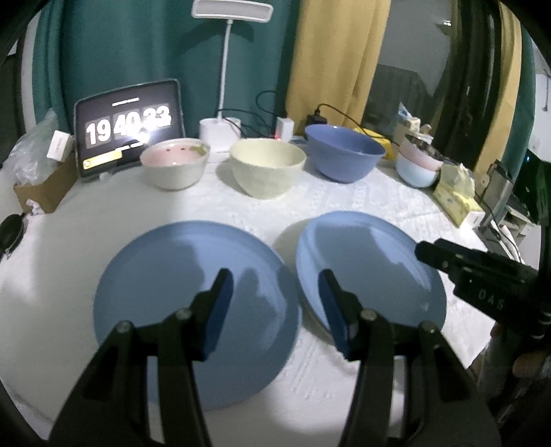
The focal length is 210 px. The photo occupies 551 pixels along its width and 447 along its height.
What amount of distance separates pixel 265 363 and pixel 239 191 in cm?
25.8

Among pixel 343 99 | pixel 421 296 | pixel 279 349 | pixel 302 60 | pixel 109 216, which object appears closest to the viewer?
pixel 279 349

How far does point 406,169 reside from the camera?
40.2 centimetres

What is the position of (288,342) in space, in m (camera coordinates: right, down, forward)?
(0.012, 0.094, 0.145)

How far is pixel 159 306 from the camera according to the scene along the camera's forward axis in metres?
0.164

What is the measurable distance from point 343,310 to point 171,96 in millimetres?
481

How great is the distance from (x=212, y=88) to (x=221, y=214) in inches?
12.13

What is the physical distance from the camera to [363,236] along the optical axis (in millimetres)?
261

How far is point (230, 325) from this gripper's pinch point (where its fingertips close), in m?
0.076

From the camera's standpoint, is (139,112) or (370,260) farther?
(139,112)

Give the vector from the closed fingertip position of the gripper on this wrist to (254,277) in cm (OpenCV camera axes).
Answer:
(-1.8, 2.0, 7.0)

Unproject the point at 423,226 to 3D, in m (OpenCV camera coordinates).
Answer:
(0.275, 0.008, 0.316)

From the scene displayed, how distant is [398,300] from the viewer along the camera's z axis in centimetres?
19.6

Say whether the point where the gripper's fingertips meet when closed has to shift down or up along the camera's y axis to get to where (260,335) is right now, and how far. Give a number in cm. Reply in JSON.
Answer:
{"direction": "down", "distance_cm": 6.0}

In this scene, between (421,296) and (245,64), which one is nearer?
(421,296)

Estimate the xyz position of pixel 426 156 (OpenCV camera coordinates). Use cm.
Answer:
(32.5, -13.9, 34.8)

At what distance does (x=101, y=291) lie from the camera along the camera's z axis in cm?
14.2

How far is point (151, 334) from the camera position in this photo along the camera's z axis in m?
0.067

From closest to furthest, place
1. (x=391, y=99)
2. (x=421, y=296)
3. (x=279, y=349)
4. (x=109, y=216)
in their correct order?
(x=279, y=349) < (x=421, y=296) < (x=109, y=216) < (x=391, y=99)

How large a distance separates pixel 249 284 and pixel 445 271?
0.580 feet

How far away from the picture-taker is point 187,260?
0.689ft

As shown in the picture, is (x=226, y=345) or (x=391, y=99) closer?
(x=226, y=345)

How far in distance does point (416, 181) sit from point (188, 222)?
0.468 metres

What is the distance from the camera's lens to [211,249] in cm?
22.5

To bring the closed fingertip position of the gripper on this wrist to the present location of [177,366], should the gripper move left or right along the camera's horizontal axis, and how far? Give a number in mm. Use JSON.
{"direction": "left", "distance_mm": 29}

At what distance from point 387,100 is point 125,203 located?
1.083 meters

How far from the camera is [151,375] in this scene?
10.2cm
